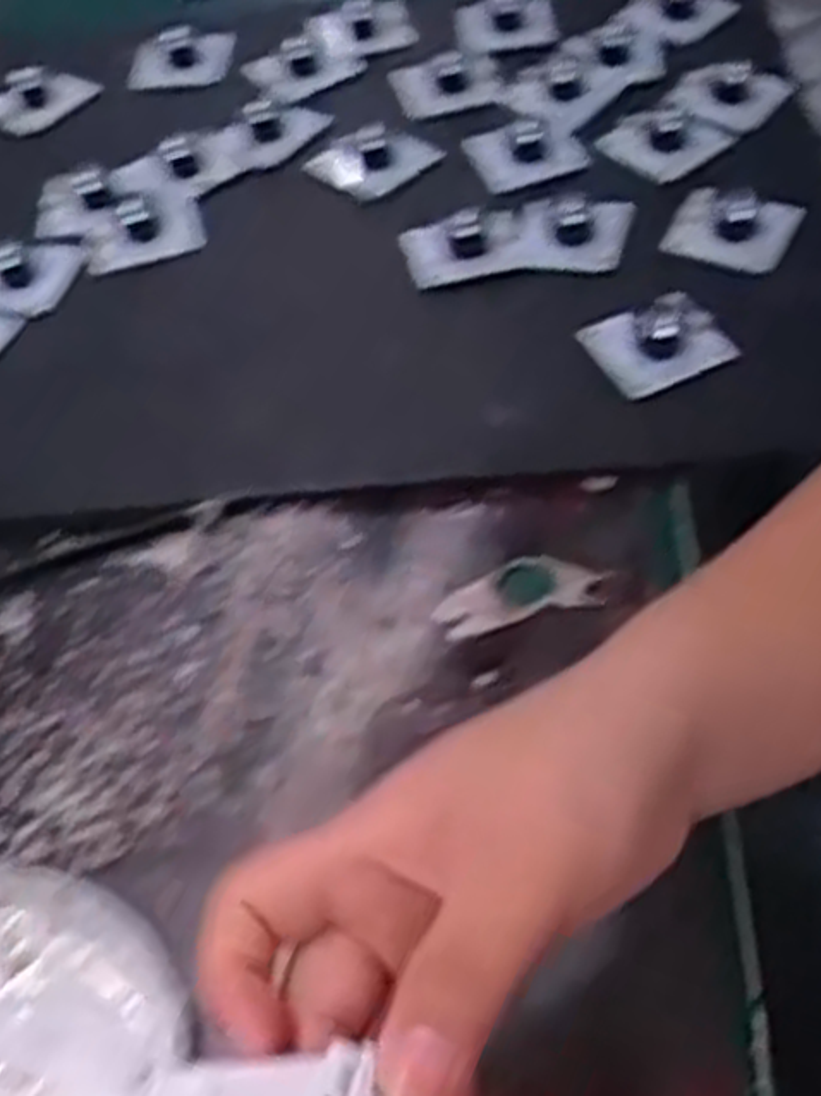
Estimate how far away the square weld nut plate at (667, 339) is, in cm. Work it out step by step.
Edge pixels: (599, 368), (714, 317)
Real size ≈ 4.8 cm
Size in pixels = √((714 - 599)² + (368 - 317)²) = 126 px
Focal length ≈ 1310 px
Depth = focal length · real size / size in pixels = 1310 · 4.8 / 126 = 49.9 cm
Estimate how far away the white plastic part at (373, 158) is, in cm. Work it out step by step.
Edge pixels: (302, 168), (443, 152)
Real size ≈ 6.4 cm
Size in pixels = √((443 - 302)² + (168 - 152)²) = 142 px
Depth = focal length · real size / size in pixels = 1310 · 6.4 / 142 = 59.0 cm
